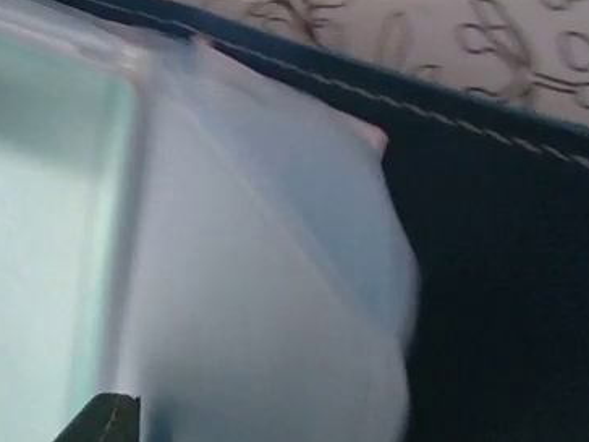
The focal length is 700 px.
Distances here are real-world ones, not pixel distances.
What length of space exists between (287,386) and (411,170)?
1.19 inches

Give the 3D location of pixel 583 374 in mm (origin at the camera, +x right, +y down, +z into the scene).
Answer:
(33, 18, 87)

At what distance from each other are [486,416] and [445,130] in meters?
0.038

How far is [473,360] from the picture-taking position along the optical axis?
0.303 ft

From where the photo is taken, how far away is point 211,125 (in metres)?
0.086

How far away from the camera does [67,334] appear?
109 mm

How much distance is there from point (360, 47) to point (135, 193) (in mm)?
36

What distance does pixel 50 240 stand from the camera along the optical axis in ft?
0.341

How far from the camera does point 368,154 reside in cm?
8.7

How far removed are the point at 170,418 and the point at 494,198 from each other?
5.2cm

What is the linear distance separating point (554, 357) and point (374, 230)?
0.026 meters

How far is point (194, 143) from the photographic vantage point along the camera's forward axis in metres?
0.088

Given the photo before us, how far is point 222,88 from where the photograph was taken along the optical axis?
0.089 metres

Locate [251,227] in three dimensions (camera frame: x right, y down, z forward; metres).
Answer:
(-0.006, 0.001, 0.087)

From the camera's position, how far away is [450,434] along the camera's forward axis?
9.7cm

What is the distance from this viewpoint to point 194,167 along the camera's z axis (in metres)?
0.089

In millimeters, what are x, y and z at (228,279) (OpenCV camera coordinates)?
(-9, 7, 89)
